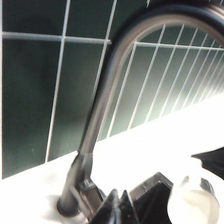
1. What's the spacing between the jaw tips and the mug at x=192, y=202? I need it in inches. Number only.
12.4
